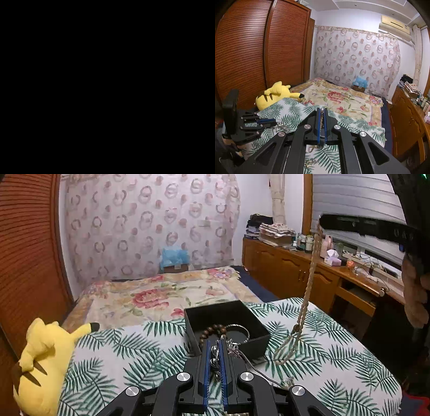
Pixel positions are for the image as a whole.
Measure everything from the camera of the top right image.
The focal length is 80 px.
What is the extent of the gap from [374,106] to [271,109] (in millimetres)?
1253

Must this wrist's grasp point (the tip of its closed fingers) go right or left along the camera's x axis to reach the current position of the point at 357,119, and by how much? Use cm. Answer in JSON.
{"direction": "right", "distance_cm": 38.3}

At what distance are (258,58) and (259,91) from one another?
0.411 m

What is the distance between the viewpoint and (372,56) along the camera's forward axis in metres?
1.555

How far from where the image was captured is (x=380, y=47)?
136.6 cm

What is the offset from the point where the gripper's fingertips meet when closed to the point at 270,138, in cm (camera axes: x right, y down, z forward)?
(-23.0, 17.8, 14.2)

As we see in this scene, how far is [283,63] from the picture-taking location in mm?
1015

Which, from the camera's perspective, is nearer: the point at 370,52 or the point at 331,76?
the point at 370,52

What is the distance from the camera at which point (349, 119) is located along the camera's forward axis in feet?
2.501

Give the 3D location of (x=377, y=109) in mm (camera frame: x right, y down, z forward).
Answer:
(778, 277, 957)

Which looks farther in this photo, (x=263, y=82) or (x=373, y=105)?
(x=373, y=105)

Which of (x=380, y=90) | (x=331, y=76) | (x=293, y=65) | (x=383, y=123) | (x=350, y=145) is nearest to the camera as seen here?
(x=350, y=145)

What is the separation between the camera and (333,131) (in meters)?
0.074

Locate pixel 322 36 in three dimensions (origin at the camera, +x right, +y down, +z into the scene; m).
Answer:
(0.026, -1.491, 1.930)

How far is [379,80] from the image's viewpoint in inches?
64.72

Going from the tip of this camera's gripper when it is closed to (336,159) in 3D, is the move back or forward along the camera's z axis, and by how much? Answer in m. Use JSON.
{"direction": "forward", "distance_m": 0.101}

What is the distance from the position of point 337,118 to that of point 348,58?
5.260 ft

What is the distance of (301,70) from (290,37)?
0.638 meters

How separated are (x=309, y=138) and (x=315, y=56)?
8.061 feet

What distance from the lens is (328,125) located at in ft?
0.272

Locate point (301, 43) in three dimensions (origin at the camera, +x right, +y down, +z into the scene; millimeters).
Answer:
(-338, -767, 1169)

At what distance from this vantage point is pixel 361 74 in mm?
1855

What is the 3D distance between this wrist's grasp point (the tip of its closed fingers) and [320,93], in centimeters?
111.9

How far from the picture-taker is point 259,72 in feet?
2.505

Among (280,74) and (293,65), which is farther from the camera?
(293,65)

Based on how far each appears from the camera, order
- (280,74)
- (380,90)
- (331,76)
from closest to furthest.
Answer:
(280,74) < (380,90) < (331,76)

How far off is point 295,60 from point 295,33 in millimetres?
436
